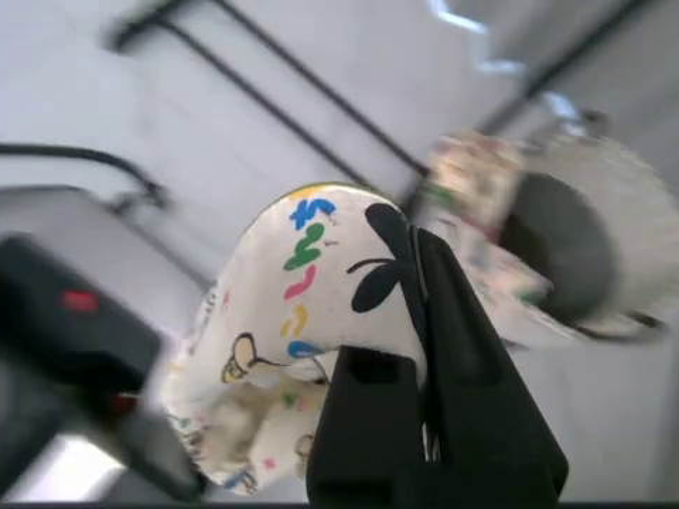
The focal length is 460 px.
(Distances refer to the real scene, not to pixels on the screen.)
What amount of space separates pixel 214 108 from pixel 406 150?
47.8 centimetres

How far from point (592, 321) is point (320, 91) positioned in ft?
2.646

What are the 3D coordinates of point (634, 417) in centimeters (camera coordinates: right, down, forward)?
(80.4, 44.5, 118.1)

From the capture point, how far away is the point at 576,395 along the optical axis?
1.149 metres

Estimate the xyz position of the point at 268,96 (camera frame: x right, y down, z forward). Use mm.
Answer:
(-166, -374, 1093)

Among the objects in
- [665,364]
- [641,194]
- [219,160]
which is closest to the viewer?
[641,194]

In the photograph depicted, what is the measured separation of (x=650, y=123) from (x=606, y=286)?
64.3cm

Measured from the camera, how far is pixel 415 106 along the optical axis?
1.223 m

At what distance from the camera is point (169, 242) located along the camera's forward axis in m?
0.948

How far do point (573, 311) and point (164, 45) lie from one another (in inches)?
41.53

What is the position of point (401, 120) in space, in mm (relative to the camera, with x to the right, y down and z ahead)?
(165, -354, 1198)

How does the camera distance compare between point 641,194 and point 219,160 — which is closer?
point 641,194

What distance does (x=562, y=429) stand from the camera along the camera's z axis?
110.1 cm

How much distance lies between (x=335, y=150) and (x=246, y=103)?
0.759 ft

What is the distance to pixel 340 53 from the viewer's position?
1.193m

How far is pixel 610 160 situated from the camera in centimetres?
79.4

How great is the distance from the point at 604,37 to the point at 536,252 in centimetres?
58.3

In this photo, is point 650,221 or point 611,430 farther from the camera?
point 611,430

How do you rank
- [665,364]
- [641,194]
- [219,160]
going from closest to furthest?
[641,194] < [219,160] < [665,364]

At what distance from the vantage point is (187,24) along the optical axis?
107.8 cm

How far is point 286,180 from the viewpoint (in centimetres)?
105.4

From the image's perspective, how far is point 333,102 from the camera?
1.142 meters
